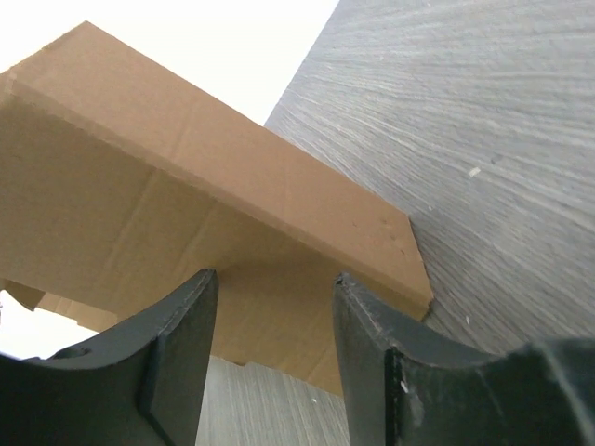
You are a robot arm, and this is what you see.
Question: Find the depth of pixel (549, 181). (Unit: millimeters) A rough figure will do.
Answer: 164mm.

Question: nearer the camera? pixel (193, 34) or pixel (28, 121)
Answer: Pixel (28, 121).

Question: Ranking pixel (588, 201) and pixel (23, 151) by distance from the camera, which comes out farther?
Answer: Pixel (588, 201).

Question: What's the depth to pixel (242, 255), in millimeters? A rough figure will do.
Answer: 147mm.

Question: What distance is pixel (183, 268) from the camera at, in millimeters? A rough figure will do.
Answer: 145mm.

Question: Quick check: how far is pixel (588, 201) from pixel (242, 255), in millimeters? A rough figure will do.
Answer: 126mm.

